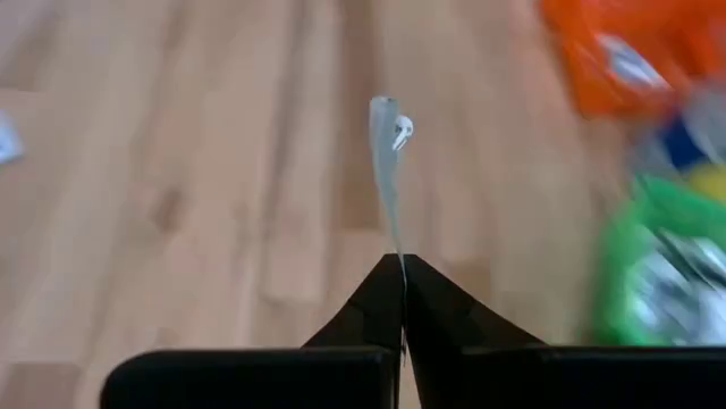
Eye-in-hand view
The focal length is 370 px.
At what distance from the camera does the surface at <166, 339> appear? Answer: 8.9 inches
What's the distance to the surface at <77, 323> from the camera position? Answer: 8.8 inches
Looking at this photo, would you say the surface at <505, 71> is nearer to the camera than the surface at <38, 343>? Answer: No
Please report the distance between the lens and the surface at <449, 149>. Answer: 12.0 inches
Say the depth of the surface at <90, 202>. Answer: 9.9 inches
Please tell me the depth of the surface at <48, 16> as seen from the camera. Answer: 12.1 inches
